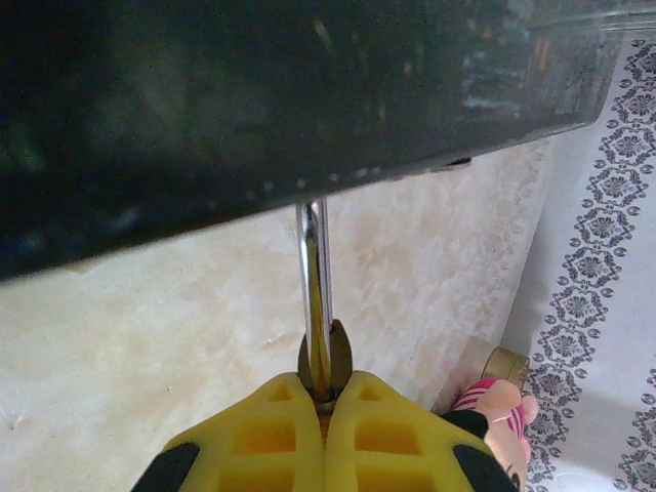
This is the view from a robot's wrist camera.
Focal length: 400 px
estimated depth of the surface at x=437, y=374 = 36.2 centimeters
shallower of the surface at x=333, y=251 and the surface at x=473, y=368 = the surface at x=333, y=251
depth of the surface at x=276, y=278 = 15.9 centimeters
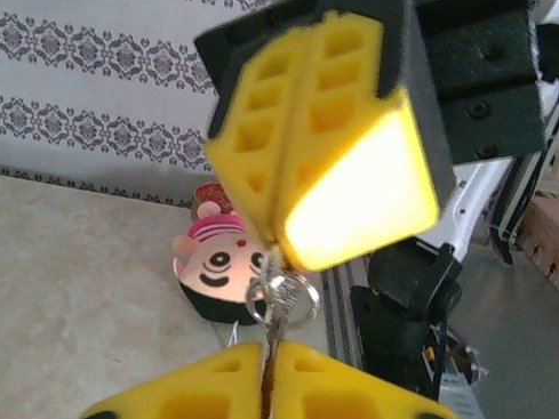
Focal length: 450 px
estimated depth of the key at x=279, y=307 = 9.1 centimeters
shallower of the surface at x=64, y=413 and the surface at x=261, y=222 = the surface at x=261, y=222
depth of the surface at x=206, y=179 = 78.1 centimeters
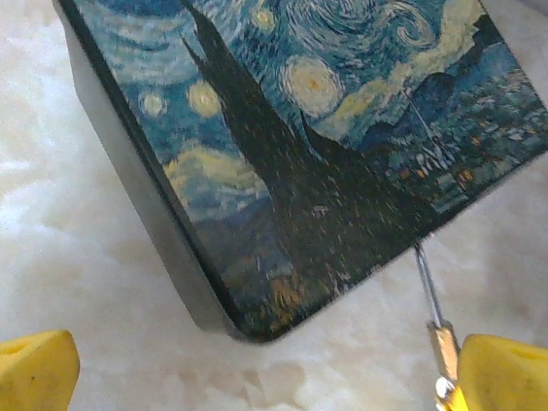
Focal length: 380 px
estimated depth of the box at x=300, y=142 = 17.2 centimeters
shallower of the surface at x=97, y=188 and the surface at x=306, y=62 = the surface at x=306, y=62
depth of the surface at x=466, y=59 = 23.0 centimeters
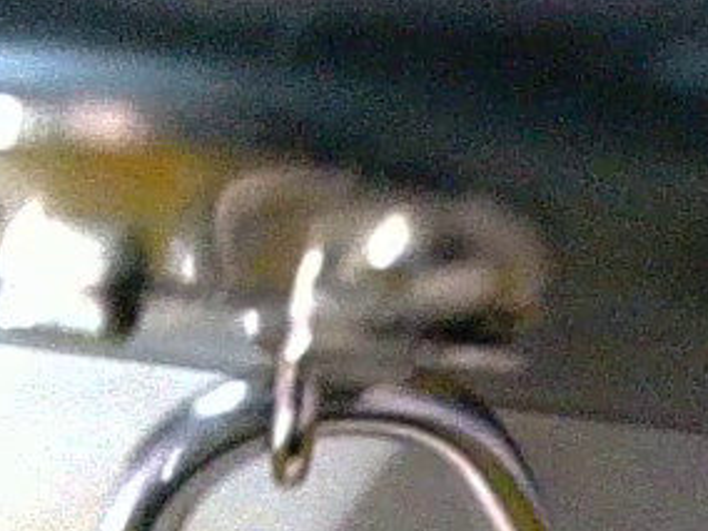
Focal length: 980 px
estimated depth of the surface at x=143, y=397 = 10.9 centimeters
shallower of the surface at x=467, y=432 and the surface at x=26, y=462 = the surface at x=467, y=432
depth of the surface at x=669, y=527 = 9.7 centimeters
